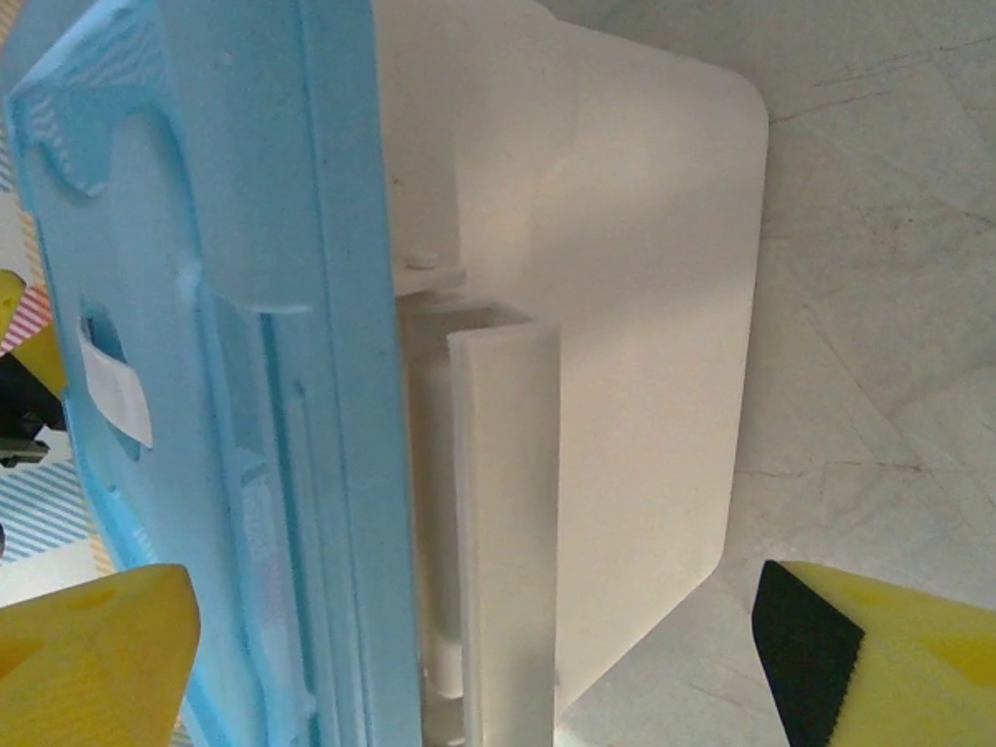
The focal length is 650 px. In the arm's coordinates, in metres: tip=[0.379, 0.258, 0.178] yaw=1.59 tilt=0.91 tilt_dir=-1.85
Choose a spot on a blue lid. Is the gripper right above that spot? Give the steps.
Blue lid: at (191, 92)
Spot straight below the gripper: (508, 581)
Error right in the picture ≈ -0.035 m
Error up in the picture ≈ 0.071 m
Picture right, in the arm's axes = (cos(yaw), sin(yaw)) = (cos(1.59), sin(1.59)) = (-0.019, 1.000)
Picture up, in the arm's axes = (-sin(yaw), cos(yaw)) = (-1.000, -0.019)
Move = error right × picture right + error up × picture up = -0.035 × (-0.019, 1.000) + 0.071 × (-1.000, -0.019) = (-0.070, -0.036) m
New position = tip + move = (0.379, 0.258) + (-0.070, -0.036) = (0.309, 0.222) m
Length of the move = √((-0.070)² + (-0.036)²) = 0.079 m
Lined up (within 0.02 m)? 0.079 ≥ 0.02, so no
